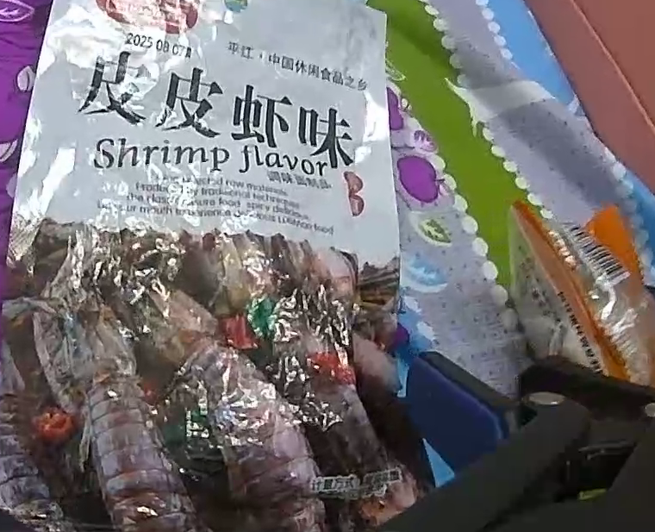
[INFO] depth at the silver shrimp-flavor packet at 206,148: 17.6 centimeters
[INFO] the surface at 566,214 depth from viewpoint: 26.3 centimeters
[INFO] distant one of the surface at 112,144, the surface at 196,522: the surface at 112,144
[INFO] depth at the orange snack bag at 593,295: 18.1 centimeters
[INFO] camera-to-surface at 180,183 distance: 16.8 centimeters
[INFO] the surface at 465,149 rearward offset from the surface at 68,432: 11.6 centimeters
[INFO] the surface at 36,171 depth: 15.4 centimeters
